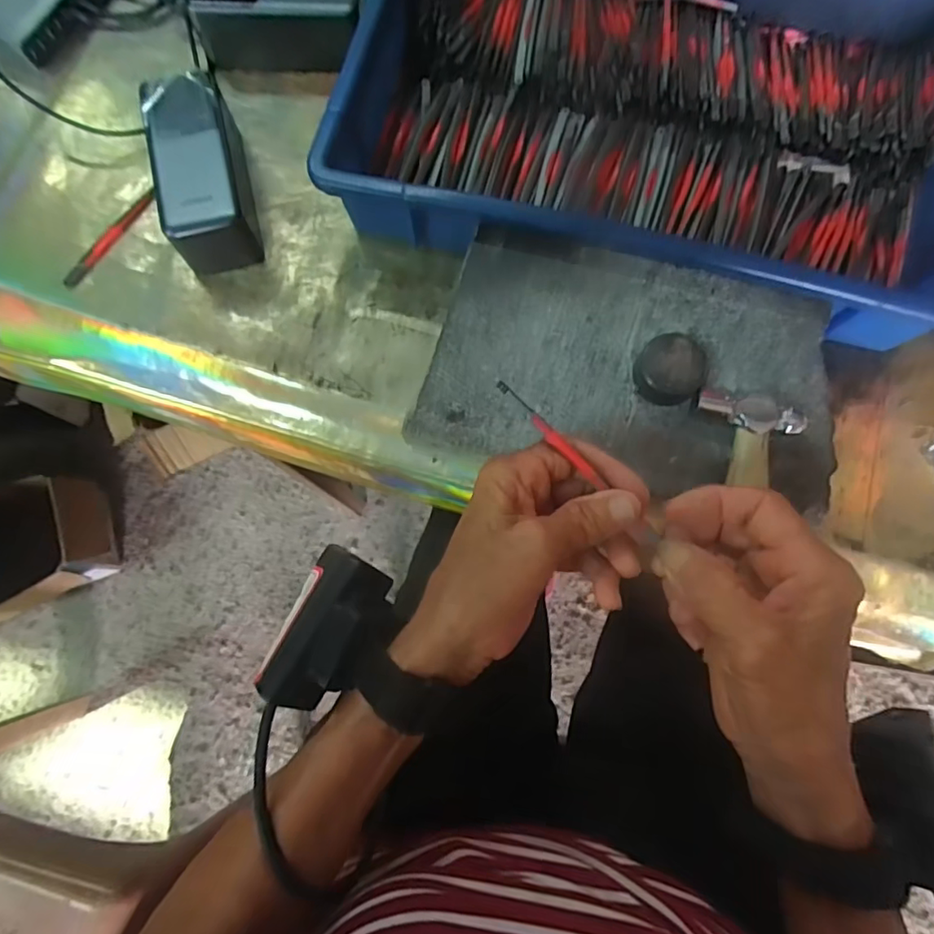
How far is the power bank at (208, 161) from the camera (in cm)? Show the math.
Edge pixels: (180, 74), (220, 273)
Actual size ≈ 14.6 cm
Size in the image = √((220 − 180)² + (273 − 74)²) = 203 px
Focal length ≈ 560 px
Distance = focal length × actual size / size in the image = 560 × 14.6 / 203 = 40.3 cm
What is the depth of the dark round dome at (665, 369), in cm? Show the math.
Edge pixels: (632, 369), (708, 369)
Actual size ≈ 4.5 cm
Size in the image = 708 − 632 = 76 px
Distance = focal length × actual size / size in the image = 560 × 4.5 / 76 = 33.2 cm
